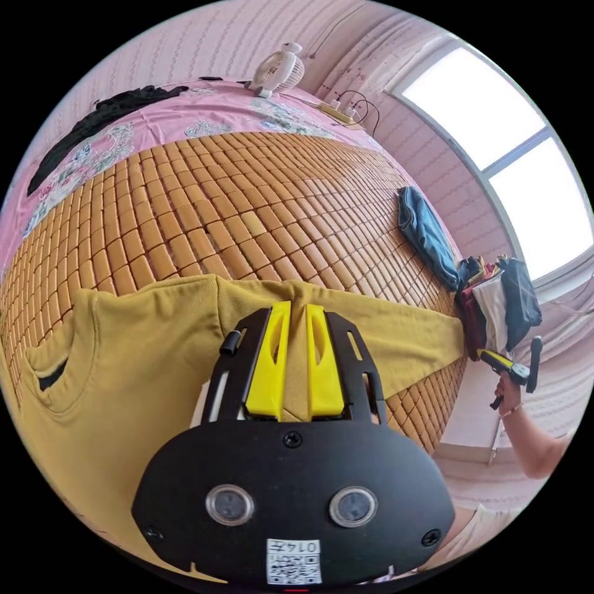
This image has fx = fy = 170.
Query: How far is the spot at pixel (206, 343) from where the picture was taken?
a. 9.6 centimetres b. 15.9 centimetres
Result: b
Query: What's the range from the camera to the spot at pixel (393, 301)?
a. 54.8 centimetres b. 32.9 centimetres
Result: b
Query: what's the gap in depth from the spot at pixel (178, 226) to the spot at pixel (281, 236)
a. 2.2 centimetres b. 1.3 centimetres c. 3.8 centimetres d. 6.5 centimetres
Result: d
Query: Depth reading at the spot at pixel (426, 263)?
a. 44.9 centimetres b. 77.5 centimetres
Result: a
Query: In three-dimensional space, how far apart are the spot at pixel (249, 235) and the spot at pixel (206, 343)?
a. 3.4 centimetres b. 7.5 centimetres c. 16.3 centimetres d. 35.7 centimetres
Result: c
